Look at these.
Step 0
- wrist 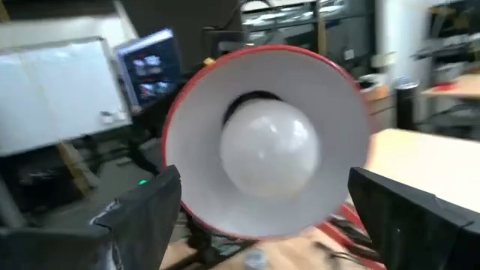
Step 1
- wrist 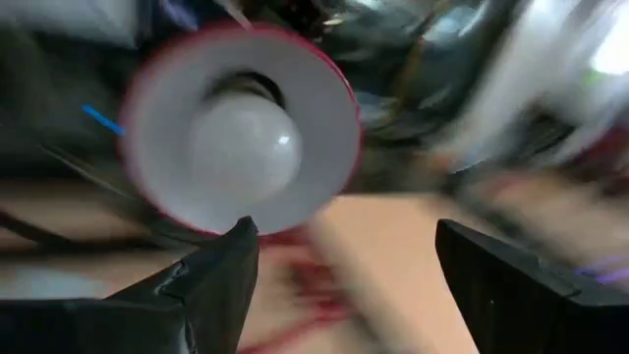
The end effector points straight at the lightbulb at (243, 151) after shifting 5.9 centimetres to the left and 0.2 centimetres up.
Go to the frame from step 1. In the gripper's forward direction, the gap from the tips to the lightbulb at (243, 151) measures 9.7 centimetres.
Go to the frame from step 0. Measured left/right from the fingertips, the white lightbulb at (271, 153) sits 0.5 centimetres to the right.
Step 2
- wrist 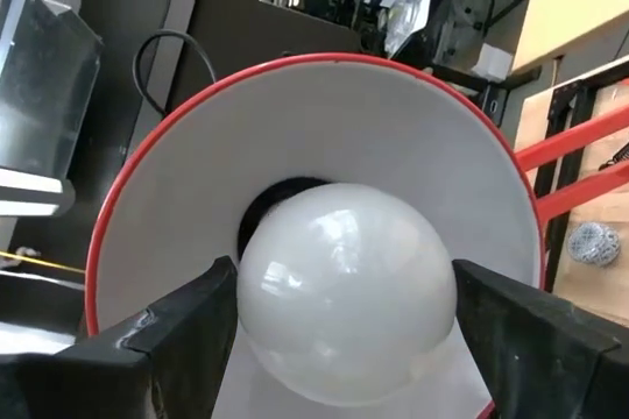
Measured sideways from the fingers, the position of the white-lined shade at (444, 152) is 3.7 centimetres to the right.
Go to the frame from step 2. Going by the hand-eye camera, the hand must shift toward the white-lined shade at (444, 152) up.
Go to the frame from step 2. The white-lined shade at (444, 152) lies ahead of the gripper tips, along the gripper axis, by 4.0 centimetres.
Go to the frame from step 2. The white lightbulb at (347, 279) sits 2.4 centimetres from the gripper's fingertips.
